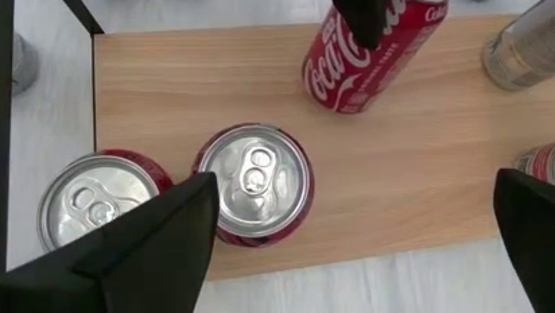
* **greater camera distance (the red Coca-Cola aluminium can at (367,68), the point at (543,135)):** point at (543,135)
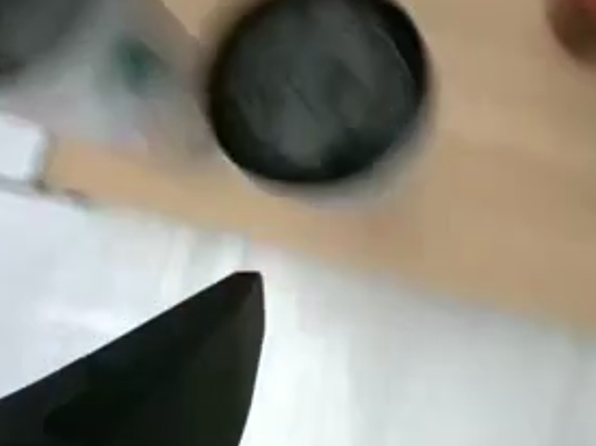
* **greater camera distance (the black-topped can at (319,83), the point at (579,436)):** point at (579,436)
